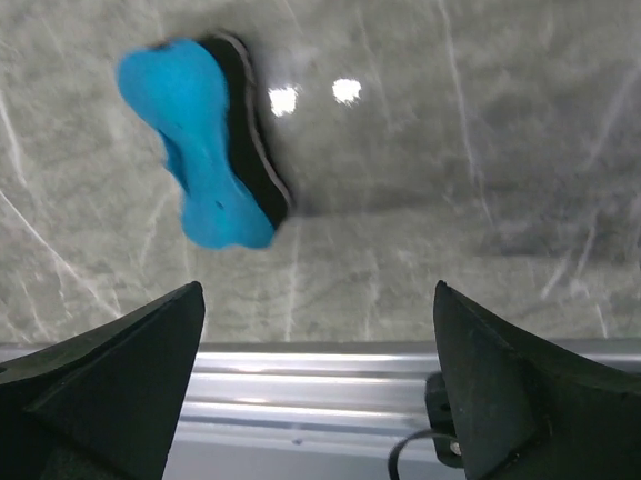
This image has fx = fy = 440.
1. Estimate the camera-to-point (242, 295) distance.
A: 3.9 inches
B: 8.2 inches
B
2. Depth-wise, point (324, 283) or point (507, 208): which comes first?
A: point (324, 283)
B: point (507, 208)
B
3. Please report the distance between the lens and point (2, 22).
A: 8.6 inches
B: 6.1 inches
B
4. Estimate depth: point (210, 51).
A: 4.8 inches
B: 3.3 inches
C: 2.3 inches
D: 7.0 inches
A
